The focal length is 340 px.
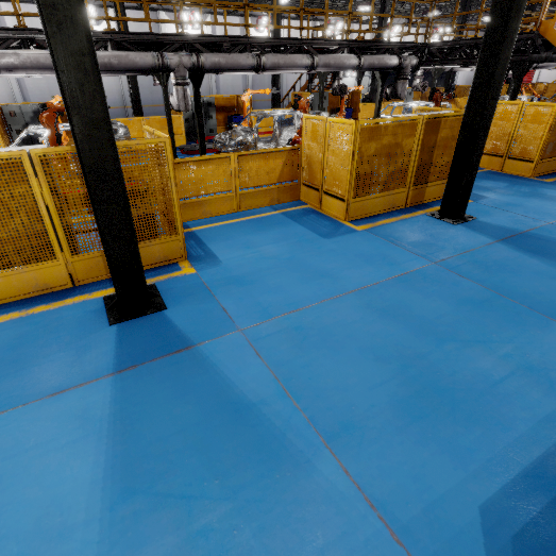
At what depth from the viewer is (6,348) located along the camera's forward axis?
4376 mm

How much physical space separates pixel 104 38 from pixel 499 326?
10.9 m

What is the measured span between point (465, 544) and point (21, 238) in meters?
6.39

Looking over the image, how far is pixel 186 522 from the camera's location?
2.71 metres

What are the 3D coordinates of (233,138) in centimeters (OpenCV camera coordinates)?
(-190, -585, 1415)

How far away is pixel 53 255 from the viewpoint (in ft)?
18.0

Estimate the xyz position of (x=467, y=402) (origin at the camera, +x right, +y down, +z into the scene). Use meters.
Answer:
(2.03, 1.34, 3.78)

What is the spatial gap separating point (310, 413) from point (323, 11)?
42.3 ft

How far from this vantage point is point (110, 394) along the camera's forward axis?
12.3 feet

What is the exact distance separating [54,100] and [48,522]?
1439cm

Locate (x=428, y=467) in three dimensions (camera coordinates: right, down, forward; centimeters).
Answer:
(135, 170, 315)

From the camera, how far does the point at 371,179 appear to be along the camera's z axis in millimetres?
8189

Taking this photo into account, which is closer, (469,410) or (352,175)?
(469,410)

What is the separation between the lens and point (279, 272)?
617cm

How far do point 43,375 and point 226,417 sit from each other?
2.35 metres

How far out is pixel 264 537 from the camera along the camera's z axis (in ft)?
8.65

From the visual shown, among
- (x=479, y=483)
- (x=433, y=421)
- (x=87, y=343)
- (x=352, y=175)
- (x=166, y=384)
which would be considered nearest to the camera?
(x=479, y=483)

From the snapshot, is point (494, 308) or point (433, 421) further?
point (494, 308)

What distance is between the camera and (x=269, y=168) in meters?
8.90

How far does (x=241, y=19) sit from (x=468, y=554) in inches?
1529

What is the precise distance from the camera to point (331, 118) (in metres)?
7.85

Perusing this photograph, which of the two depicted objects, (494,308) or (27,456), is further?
(494,308)

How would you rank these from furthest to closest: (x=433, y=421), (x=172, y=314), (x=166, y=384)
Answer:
(x=172, y=314)
(x=166, y=384)
(x=433, y=421)
